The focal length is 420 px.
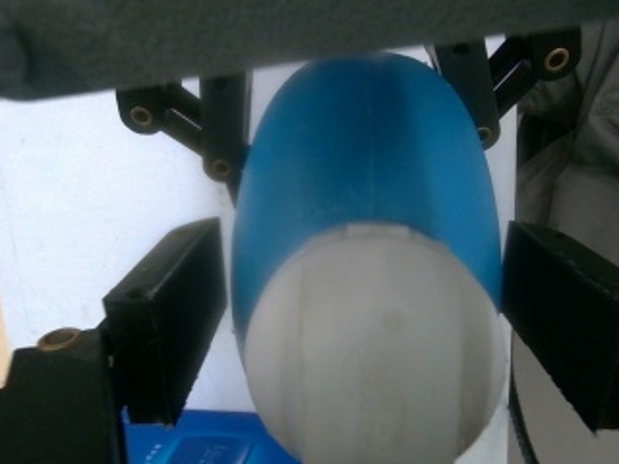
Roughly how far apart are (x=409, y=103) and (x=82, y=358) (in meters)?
0.078

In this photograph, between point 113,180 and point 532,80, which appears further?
point 113,180

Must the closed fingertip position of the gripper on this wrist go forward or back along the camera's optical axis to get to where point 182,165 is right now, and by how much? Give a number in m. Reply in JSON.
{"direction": "forward", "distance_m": 0.275}

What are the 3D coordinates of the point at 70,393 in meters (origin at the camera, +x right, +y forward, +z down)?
(-0.040, 0.072, 0.027)

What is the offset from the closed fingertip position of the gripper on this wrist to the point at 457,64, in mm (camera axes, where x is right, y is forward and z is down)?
(14, -39, -37)

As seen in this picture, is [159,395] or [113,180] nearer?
[159,395]

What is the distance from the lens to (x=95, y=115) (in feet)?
1.283

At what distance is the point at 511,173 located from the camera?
35.3cm

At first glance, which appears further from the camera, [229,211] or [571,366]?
[229,211]

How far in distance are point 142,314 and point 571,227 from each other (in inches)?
19.05

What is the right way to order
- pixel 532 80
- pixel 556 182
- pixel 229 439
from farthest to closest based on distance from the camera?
pixel 556 182 > pixel 229 439 > pixel 532 80

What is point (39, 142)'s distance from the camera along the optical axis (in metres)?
0.403

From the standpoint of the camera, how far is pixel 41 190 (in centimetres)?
41.1

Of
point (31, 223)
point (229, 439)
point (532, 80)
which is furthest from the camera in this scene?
point (31, 223)

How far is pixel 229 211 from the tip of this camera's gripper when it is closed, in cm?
29.1

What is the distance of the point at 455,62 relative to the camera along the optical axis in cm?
7.4

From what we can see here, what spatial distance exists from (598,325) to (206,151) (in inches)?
3.51

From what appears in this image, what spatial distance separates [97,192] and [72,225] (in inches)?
1.70

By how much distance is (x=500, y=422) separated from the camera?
38.7cm

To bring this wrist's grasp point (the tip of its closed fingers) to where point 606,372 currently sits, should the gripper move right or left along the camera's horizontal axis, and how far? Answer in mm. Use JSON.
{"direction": "right", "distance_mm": 48}

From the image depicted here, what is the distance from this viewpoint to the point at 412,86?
7.8 cm

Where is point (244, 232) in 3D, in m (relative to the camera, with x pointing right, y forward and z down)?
(-0.012, 0.077, 0.000)

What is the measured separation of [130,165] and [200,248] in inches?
12.63

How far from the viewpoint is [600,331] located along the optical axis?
0.276 ft

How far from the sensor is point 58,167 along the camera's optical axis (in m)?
0.405

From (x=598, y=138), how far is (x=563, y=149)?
0.074 meters

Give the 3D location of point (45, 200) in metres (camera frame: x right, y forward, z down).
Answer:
(-0.255, 0.412, -0.031)
